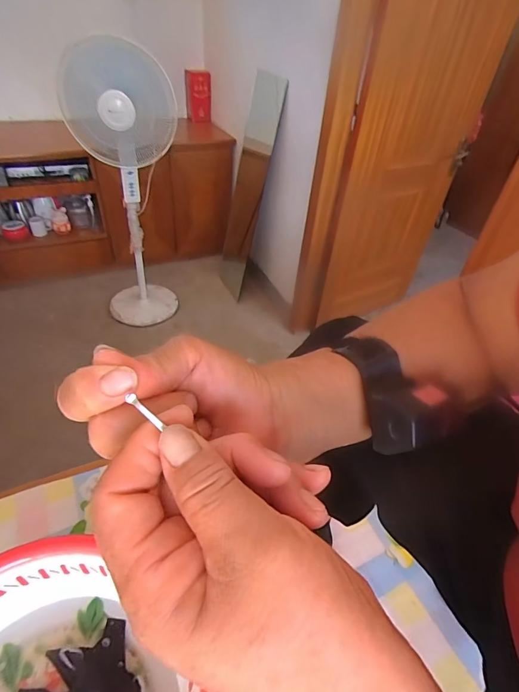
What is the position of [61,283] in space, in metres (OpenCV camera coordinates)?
(-1.204, -0.380, 2.283)

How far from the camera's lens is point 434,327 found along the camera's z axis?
0.919ft

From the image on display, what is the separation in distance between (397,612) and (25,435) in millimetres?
1565

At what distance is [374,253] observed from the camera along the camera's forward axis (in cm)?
210.3

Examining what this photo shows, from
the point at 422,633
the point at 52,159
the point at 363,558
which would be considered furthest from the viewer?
the point at 52,159

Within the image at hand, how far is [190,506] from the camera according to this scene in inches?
5.00

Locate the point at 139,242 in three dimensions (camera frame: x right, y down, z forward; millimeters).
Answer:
(-601, -518, 1876)

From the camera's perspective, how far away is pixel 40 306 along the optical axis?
7.281 feet

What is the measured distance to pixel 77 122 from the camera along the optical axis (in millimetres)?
1377

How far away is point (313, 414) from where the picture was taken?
225mm

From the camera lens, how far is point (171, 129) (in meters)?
2.399

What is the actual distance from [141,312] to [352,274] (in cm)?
122.2

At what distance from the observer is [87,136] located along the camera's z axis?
1.423 m

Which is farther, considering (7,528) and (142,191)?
(142,191)

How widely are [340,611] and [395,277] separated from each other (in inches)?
93.08

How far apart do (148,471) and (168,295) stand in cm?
221.1

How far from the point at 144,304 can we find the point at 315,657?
2192 mm

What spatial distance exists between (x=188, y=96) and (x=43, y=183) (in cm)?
116.2

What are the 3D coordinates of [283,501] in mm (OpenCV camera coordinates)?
(10, 63, 152)

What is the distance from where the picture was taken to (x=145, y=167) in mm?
1577

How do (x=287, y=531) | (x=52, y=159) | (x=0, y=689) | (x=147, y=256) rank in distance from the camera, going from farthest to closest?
1. (x=147, y=256)
2. (x=52, y=159)
3. (x=0, y=689)
4. (x=287, y=531)

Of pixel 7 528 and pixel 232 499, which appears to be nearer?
pixel 232 499

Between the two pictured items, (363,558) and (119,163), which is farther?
(119,163)
